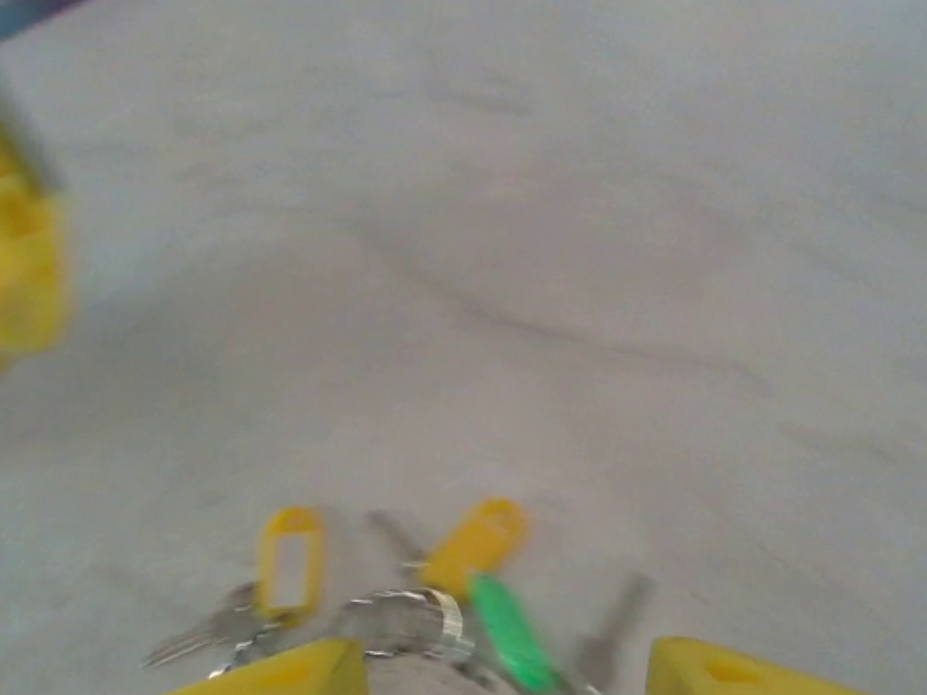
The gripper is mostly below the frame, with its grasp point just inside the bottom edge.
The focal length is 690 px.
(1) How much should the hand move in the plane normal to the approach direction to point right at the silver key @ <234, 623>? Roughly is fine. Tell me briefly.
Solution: It's 10 cm left and 12 cm down.
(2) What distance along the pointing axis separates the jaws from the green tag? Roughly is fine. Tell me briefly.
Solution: That'd be 12 cm.
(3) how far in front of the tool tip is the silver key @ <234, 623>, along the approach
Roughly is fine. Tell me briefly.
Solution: I'd say 13 cm.
